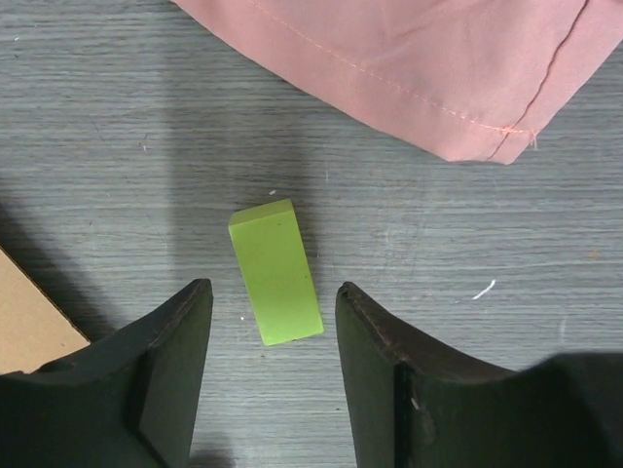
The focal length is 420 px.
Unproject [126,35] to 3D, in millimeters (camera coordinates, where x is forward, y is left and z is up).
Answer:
(151, 69, 74)

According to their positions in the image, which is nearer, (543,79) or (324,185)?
(543,79)

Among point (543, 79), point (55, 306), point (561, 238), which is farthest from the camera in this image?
point (561, 238)

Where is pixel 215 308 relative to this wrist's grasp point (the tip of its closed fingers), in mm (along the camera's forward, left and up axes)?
(34, 28, -13)

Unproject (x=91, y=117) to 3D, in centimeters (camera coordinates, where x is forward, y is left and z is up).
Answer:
(15.7, 8.6, 4.5)

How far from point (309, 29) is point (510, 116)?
0.08m

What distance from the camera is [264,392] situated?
19.5 centimetres

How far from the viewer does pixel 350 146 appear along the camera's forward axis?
0.17 m

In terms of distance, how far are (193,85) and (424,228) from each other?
109mm

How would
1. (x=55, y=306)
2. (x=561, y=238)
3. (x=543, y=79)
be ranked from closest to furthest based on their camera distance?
(x=543, y=79) < (x=55, y=306) < (x=561, y=238)

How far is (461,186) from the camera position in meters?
0.18

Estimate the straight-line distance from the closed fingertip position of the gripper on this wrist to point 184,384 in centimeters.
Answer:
5.1

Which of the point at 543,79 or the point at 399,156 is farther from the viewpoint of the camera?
the point at 399,156

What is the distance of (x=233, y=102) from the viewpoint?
16.1cm

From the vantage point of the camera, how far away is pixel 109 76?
0.15 m

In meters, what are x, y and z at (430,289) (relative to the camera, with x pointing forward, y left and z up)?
(0.187, -0.052, -0.024)

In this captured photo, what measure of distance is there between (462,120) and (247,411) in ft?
0.51

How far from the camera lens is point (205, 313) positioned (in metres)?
0.14

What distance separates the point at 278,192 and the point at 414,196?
2.18 inches

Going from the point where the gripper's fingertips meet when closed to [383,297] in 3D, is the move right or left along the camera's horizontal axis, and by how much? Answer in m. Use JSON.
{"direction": "right", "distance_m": 0.046}

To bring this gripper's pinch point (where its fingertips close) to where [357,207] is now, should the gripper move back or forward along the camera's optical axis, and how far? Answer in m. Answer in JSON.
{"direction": "forward", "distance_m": 0.027}

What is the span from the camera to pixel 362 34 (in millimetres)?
152

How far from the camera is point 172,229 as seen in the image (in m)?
0.17

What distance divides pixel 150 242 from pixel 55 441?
0.423 feet

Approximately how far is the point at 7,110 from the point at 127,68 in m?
0.05

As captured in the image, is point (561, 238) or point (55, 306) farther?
point (561, 238)

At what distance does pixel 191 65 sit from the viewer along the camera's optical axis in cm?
15.6
